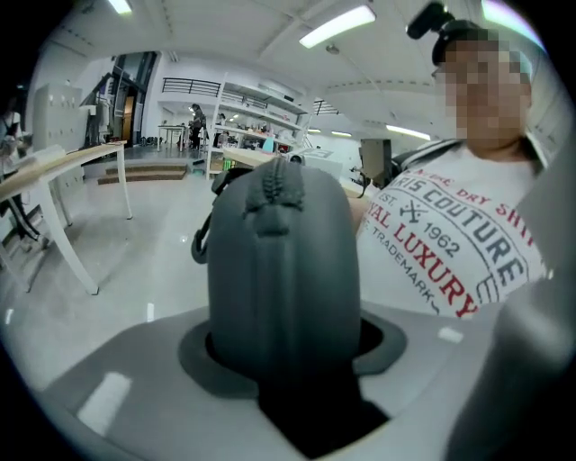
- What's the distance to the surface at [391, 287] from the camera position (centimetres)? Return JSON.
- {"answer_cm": 16.5}
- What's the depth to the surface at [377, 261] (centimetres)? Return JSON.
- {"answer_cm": 19.5}
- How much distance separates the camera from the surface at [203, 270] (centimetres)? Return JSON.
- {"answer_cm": 83.4}
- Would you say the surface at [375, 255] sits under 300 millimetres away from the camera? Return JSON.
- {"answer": true}
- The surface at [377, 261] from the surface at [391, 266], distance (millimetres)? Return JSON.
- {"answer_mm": 24}
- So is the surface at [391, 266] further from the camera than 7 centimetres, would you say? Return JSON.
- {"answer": true}
